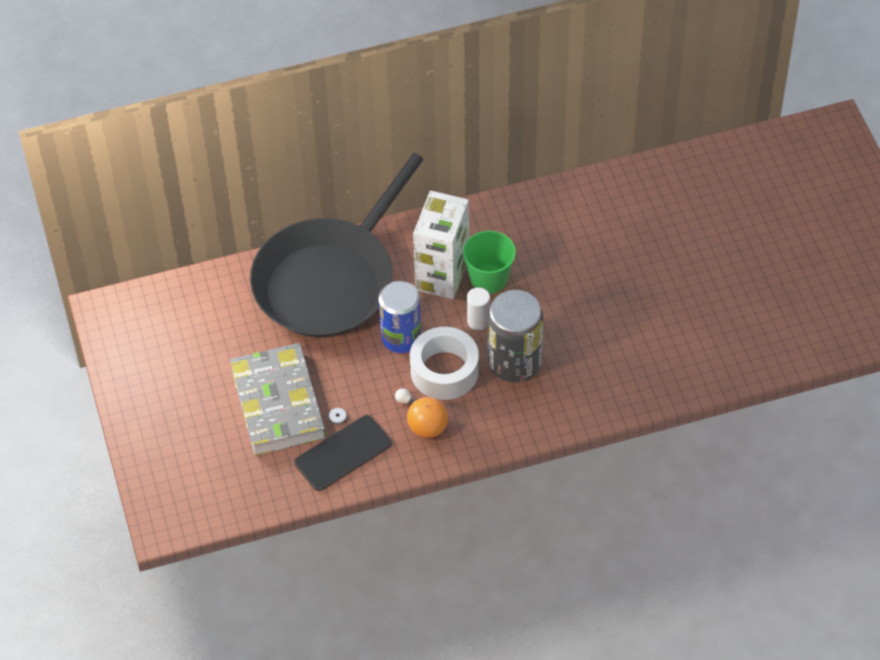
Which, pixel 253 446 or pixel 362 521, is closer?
pixel 253 446

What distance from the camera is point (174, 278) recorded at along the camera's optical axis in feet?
12.939

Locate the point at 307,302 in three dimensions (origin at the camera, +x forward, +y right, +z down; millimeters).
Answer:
(3906, -223, -47)

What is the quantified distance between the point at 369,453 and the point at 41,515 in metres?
0.929

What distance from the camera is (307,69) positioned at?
406.8 cm

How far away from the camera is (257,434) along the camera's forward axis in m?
3.727

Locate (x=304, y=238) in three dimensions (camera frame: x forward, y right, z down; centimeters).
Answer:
(396.3, -23.1, -15.6)

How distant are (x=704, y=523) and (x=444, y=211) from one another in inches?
36.14

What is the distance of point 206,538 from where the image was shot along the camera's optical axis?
3.657 metres

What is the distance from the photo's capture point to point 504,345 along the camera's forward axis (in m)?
3.725

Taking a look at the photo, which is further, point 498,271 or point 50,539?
point 50,539

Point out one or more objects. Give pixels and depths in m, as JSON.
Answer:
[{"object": "pan", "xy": [326, 270], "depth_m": 3.943}]

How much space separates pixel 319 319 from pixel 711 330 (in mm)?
653

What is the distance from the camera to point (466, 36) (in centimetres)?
411.9

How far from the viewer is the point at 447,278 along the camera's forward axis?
386.3 cm

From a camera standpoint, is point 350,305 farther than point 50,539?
No

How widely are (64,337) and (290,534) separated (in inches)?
25.53

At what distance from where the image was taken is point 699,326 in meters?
3.871
